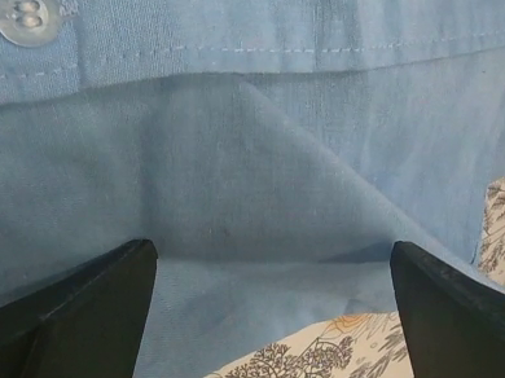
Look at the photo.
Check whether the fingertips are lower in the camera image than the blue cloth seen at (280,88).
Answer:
yes
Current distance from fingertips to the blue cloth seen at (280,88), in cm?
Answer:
4.7 cm
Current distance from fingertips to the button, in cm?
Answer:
8.6 cm
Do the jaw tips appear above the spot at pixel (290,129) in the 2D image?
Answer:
no
